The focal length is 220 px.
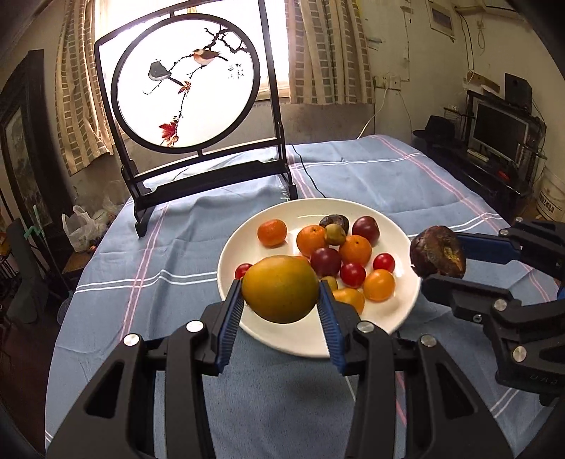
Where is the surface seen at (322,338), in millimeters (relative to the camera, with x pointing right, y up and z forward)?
(45, -111, 206)

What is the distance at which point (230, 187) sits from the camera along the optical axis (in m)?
0.50

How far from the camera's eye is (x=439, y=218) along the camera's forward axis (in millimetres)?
330

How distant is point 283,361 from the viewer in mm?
196

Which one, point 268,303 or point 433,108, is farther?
point 433,108

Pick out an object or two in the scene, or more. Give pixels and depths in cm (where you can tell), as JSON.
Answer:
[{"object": "monitor", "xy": [494, 131]}, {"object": "white plate", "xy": [292, 335], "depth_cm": 21.0}, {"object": "yellow-orange round fruit", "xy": [280, 288], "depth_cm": 10.1}, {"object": "black-framed round painted screen", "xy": [183, 99], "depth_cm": 32.9}, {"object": "blue striped cloth", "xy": [158, 289], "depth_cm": 26.6}]

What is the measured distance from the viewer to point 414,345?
65mm

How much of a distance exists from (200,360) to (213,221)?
14.17 inches

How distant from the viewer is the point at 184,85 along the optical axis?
0.31 meters

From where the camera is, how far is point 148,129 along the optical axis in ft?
1.10

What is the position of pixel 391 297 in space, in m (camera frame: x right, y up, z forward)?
(0.134, -0.077, 0.226)

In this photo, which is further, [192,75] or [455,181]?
[455,181]

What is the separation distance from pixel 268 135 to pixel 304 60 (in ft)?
1.48

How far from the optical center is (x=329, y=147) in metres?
0.63

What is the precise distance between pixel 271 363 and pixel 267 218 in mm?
215

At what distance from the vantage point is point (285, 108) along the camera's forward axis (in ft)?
3.24

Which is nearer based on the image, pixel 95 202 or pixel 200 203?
pixel 200 203

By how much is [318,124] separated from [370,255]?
1.01 m
